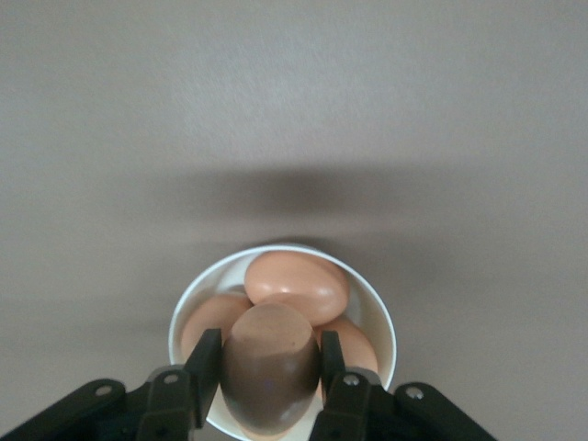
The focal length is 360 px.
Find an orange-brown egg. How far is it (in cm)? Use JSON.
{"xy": [219, 311], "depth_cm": 18.7}
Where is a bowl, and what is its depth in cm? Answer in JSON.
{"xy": [366, 310], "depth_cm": 20.2}
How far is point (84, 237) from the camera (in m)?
0.221
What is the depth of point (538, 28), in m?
0.188
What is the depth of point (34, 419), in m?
0.098
